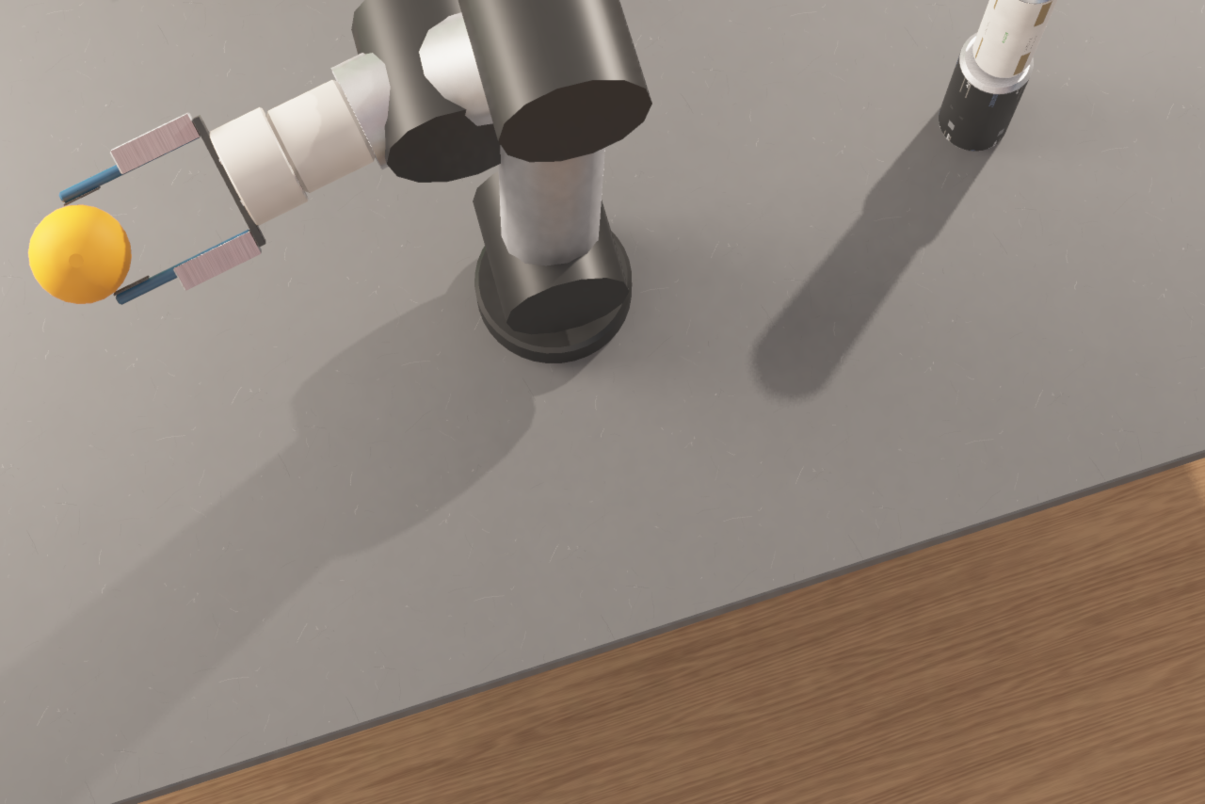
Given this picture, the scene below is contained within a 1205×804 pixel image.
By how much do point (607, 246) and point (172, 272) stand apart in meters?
0.378

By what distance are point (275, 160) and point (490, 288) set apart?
13.95 inches

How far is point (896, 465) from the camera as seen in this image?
1.631m

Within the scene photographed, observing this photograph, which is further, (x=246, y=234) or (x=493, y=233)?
(x=493, y=233)

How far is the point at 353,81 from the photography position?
1.340m

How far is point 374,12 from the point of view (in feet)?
4.439

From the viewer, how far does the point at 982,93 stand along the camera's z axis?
1.624 metres

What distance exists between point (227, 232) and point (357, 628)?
15.86 inches

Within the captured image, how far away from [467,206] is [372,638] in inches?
16.50

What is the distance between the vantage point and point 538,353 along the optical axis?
64.52 inches

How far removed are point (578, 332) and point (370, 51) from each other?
37.6 cm

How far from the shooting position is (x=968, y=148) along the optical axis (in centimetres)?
172.2

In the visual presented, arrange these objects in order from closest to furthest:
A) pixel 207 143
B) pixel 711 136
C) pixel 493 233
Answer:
pixel 207 143 < pixel 493 233 < pixel 711 136

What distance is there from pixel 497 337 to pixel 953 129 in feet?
1.547

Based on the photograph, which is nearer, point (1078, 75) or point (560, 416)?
point (560, 416)

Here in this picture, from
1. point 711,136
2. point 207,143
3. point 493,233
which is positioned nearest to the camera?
point 207,143

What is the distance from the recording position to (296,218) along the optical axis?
1713 millimetres

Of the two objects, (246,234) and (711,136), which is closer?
(246,234)

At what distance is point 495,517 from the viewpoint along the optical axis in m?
1.619

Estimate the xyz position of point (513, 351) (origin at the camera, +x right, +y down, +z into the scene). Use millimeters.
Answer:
(-81, -46, 1660)

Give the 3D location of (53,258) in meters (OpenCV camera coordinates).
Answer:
(-0.400, -0.105, 1.322)

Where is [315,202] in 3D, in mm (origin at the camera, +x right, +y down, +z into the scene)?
(-271, -188, 1718)

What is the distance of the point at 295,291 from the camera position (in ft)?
5.543
